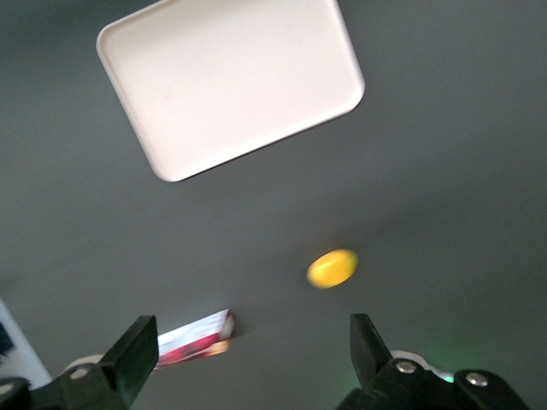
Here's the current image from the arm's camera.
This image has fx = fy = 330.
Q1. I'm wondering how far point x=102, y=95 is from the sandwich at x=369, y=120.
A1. No sandwich in this image

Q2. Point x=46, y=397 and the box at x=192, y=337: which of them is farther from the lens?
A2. The box at x=192, y=337

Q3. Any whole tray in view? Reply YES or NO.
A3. YES

